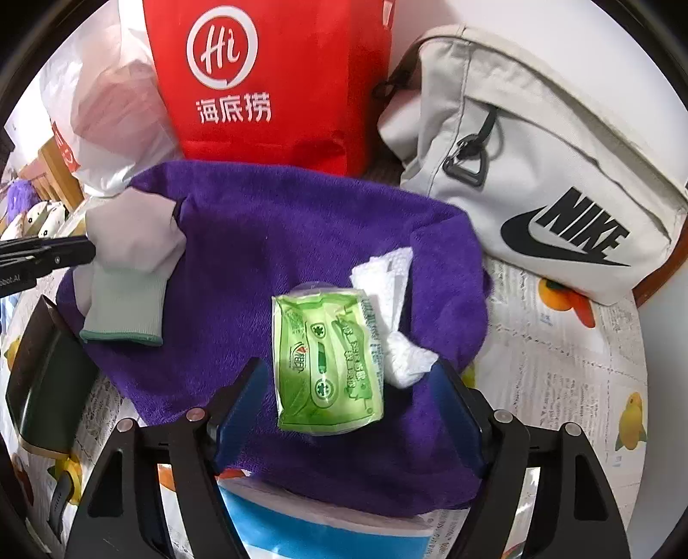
(1) After a horizontal flip of this frame, like a selfie preview, where would the grey Nike bag at [538, 172] appear: right or left?
Solution: left
(2) Measuring distance in pixels from the image's bottom edge, which of the glove at [133, 249] or the green tissue pack at [327, 361] is closer?
Solution: the green tissue pack
(3) Which way should the camera pan to bring the grey Nike bag at [538, 172] to the centre of the view, left or right?
Solution: right
(4) If the arm must stay on the far side of the green tissue pack at [327, 361] from the glove at [133, 249], which side of the green tissue pack at [327, 361] should it be on, left or right?
Solution: right
(5) Someone sees this photo reflected in a mirror. Which half, left or right, should they look at to find the glove at [133, 249]?
Solution: right
